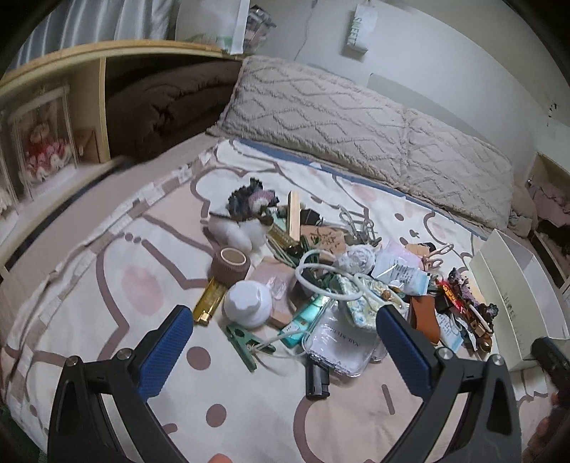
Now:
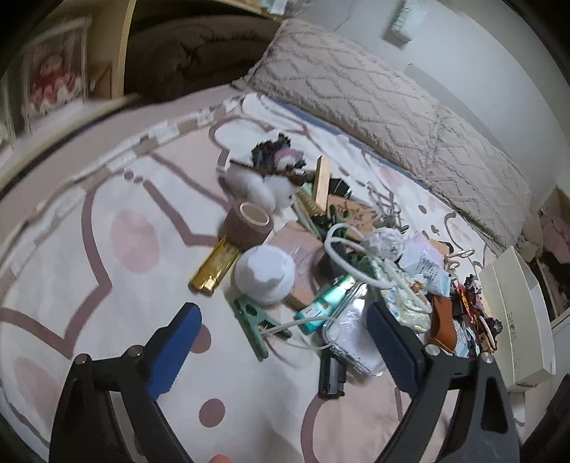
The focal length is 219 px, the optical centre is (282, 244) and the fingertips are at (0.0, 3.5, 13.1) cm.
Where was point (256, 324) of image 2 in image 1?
[245, 343]
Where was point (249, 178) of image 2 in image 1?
[226, 226]
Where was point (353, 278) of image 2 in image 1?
[324, 296]
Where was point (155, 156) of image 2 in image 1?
[148, 217]
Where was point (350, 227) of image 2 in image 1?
[322, 251]
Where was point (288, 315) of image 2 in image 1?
[272, 334]
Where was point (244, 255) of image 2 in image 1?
[229, 291]
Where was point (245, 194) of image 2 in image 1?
[226, 240]
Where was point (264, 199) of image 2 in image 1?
[241, 242]
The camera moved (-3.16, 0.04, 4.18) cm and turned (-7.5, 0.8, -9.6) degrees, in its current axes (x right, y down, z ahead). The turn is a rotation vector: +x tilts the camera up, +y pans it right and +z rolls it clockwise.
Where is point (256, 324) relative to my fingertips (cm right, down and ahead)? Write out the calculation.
Match in image 1: (245, 343)
Lens distortion: too large to triangulate
Depth ~ 15.8 cm
Right of the camera ~ -2.0 cm
Down from the camera ~ 6.1 cm
From the fingertips = (right, down, depth) - fingertips = (-2.0, 6.1, 15.8) - (0.0, 3.5, 13.1) = (-2.0, 2.6, 2.7) cm
Between the fingers? no
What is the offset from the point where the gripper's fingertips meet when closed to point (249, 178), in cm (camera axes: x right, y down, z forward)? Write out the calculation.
Match in image 1: (226, 226)
Lens distortion: small
Corrected for the turn = (226, 226) rotated by (7.5, -0.8, 9.6) degrees = (228, 187)
Parallax in x = 228 - 249 = -21 px
Pixels from centre = 228 - 282 = -54 px
Depth = (focal length * move right - pixels from centre * move ahead) / parallax = (219 * (-3.16) - (-54) * 4.18) / (-21) = (-692.04 - (-225.72)) / (-21) = -466.32 / (-21) = 22.2 cm
Right of the camera ~ -3.6 cm
Down from the camera ~ -7.0 cm
From the fingertips = (right, down, depth) - fingertips = (-3.6, -7.0, 22.2) - (0.0, 3.5, 13.1) = (-3.6, -10.5, 9.1) cm
Between the fingers? no
